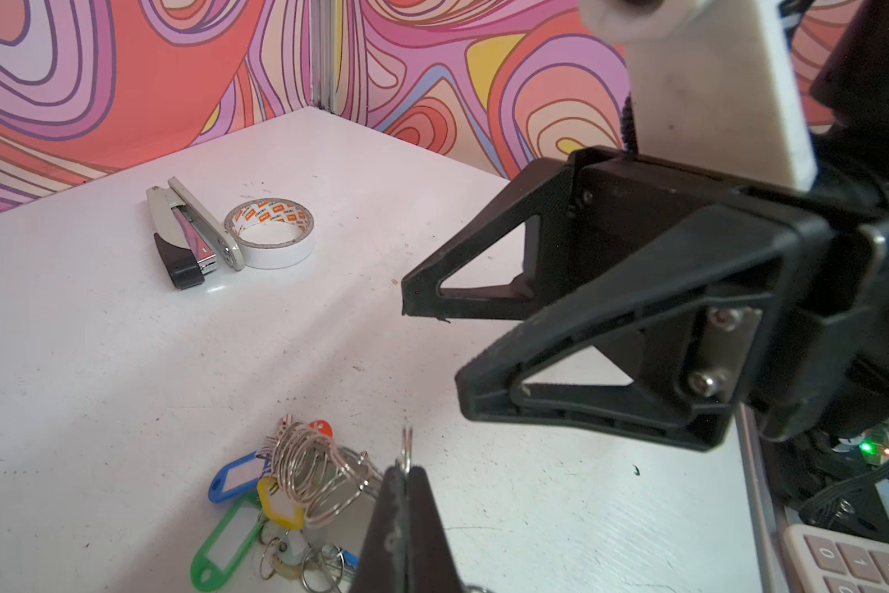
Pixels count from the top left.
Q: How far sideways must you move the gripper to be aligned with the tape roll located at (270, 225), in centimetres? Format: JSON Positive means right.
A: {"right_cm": -14.9}
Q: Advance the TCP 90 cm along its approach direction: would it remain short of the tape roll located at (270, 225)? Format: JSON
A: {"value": false}
